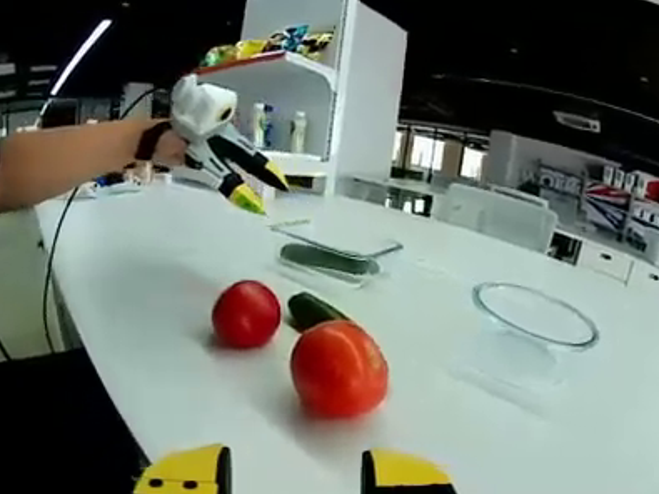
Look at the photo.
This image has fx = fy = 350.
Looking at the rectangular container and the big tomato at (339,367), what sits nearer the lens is the big tomato.
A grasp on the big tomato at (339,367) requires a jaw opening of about 72 millimetres.
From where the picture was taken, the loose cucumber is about 386 millimetres away.
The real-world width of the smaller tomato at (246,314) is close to 68 millimetres.
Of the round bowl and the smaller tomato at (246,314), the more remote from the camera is the round bowl.
